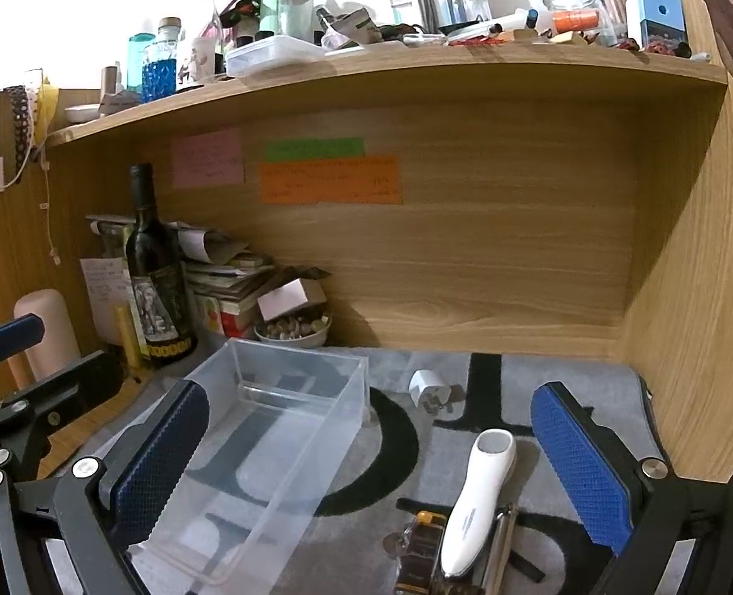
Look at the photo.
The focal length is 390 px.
Can you measure pixel (83, 198) to pixel (264, 187), in metres?
Around 0.302 m.
Can you measure pixel (326, 382) to pixel (161, 28), in metres?
I'd say 0.454 m.
Report the depth value at pixel (316, 342). I need it in metres.
The depth is 0.520 m.
Which sits closer to the camera, pixel (264, 187) or pixel (418, 36), in this frame?
Pixel (418, 36) is in front.
Estimate, in the real 3D scene, the distance from pixel (418, 36) to pixel (316, 342). I need it in metres.
The distance is about 0.394 m.
How far into the scene is pixel (326, 382), counting from the camera, in metres?
The camera is 0.396 m from pixel (326, 382).
camera to pixel (161, 28) distance pls
I need it in metres.
I'd say 0.323 m.
